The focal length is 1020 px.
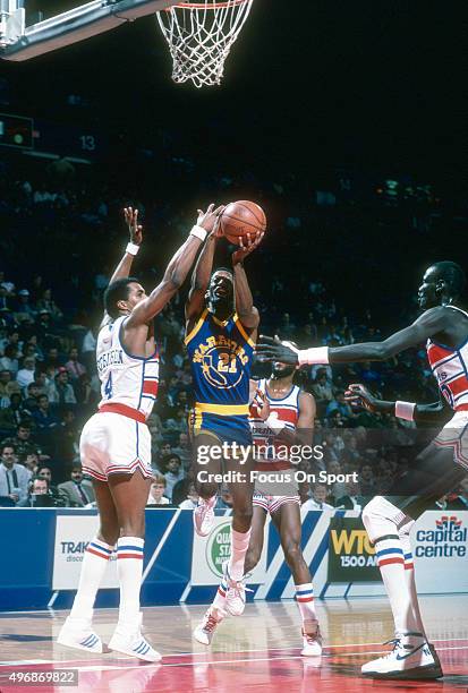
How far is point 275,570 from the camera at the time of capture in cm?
1298

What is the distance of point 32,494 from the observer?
12.0 meters

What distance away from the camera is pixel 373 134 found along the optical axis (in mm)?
26094

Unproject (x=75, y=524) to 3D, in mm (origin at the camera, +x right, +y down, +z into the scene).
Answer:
(-1793, 2017, 11555)

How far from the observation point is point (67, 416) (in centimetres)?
1465

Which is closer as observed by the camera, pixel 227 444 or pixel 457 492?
pixel 227 444

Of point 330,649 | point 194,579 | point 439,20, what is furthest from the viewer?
point 439,20

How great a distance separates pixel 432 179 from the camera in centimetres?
2769

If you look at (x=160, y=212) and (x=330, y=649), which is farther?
(x=160, y=212)

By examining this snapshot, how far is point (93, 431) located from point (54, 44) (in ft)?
10.4

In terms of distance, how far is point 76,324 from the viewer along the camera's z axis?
677 inches

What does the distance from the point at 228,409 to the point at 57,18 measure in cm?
335

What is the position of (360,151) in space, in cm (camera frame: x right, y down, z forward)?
(328, -505, 2642)

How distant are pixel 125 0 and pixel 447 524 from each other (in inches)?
370

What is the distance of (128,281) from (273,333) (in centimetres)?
1369

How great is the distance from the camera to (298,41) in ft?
74.4

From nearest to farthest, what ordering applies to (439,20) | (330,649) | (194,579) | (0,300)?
1. (330,649)
2. (194,579)
3. (0,300)
4. (439,20)

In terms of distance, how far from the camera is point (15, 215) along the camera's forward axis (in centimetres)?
1902

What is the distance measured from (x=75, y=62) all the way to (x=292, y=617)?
15.1 metres

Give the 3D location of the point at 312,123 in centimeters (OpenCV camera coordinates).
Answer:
(194, -553, 2539)

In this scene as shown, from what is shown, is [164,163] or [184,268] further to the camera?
[164,163]

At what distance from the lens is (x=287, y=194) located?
2447cm

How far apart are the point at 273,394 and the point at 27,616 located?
357cm
